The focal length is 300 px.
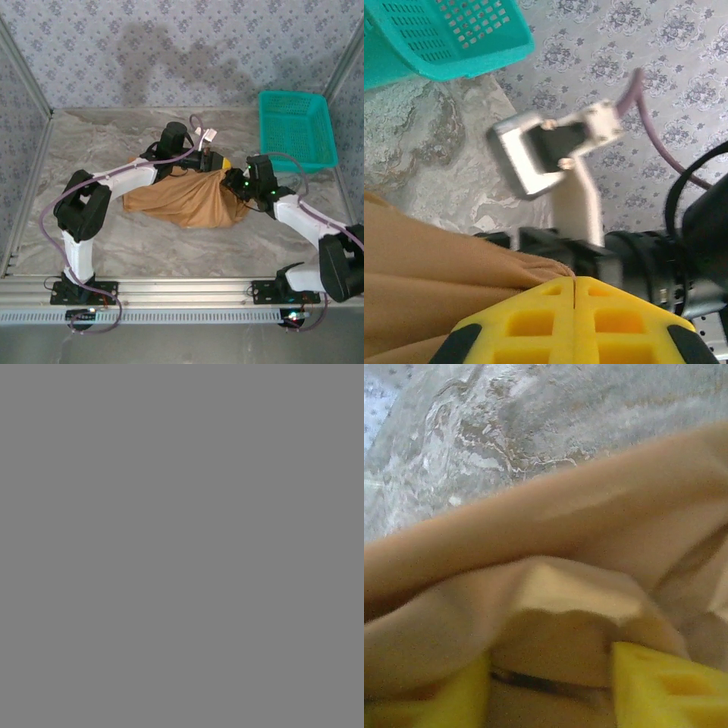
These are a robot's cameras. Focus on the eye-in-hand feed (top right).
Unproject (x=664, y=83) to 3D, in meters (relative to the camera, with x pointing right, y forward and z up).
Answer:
(0.206, 0.501, 0.172)

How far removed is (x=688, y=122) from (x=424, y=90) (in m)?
0.439

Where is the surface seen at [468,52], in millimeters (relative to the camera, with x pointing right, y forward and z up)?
(-110, 431, 185)

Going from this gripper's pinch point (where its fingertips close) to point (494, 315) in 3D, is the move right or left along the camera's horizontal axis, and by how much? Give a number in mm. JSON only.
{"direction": "left", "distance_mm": 20}

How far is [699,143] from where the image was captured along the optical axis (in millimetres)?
545

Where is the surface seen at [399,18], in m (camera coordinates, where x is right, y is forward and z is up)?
(-0.172, 0.362, 0.193)

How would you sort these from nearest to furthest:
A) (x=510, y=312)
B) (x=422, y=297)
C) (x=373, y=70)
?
(x=510, y=312), (x=422, y=297), (x=373, y=70)

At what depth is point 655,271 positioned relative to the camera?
0.154m

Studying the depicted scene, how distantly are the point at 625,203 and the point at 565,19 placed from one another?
1.278 ft

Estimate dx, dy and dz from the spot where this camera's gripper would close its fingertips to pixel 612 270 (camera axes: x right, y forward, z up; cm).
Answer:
(1.9, 3.0, -0.2)

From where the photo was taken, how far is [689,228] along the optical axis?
152 mm

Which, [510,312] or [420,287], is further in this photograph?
[420,287]

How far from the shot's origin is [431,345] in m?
0.092

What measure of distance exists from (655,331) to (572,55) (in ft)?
1.707

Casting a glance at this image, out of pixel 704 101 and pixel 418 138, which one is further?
pixel 704 101

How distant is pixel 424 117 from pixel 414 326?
292mm

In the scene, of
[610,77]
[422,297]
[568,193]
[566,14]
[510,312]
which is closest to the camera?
[510,312]

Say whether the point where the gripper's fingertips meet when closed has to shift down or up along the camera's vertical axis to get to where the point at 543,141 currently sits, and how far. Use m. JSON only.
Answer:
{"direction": "up", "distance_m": 0.054}

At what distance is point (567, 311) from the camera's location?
0.068 meters

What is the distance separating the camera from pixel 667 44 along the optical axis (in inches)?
18.39

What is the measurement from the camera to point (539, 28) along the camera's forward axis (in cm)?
50.2

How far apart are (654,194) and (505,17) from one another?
1.455 ft

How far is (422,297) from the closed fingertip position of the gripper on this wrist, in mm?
49

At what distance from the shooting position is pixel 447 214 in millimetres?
329

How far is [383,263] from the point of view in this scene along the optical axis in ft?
0.338

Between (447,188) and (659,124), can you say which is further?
(659,124)

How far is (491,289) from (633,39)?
19.24 inches
